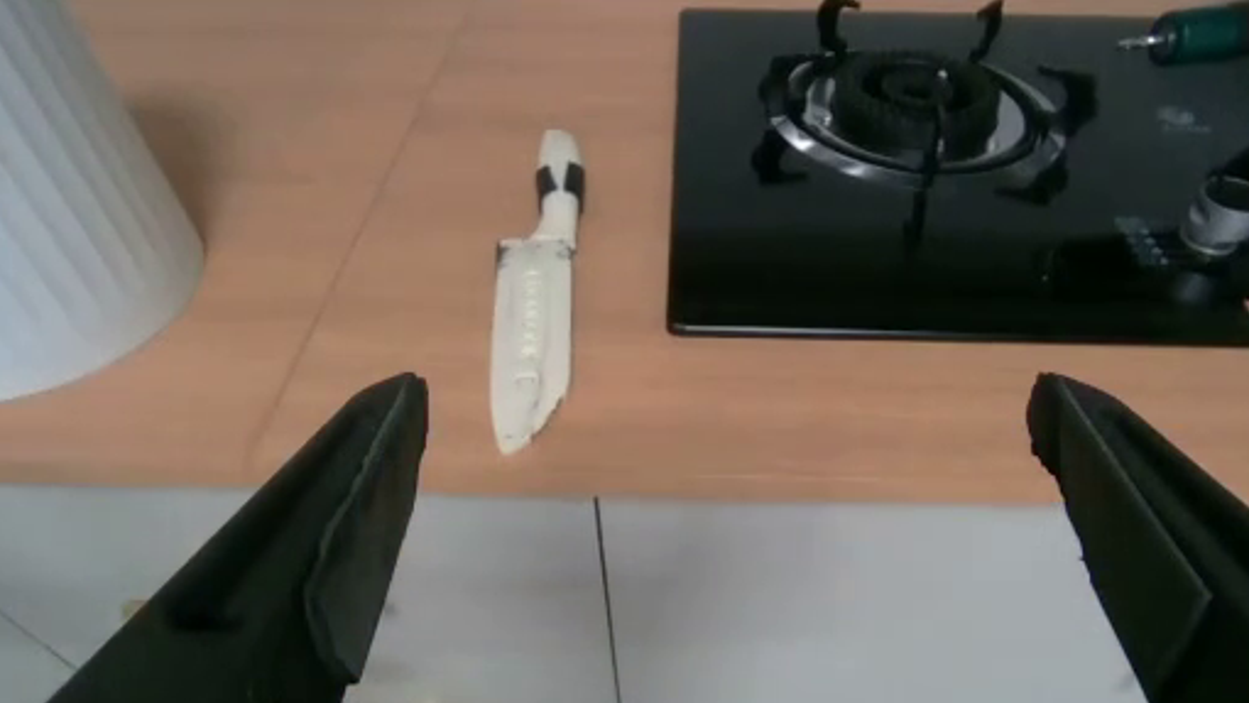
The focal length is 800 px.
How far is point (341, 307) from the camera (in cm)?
42.7
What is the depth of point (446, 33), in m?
0.645
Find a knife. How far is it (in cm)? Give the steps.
Position in the image: (527, 380)
Edge pixels: (494, 289), (570, 295)
Apparent size = sqrt((570 - 494)^2 + (295 - 289)^2) = 76 px
Real size: about 3.9 cm
Distance = focal length * real size / apparent size = 800 * 3.9 / 76 = 41.1 cm
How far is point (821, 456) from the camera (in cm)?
36.9
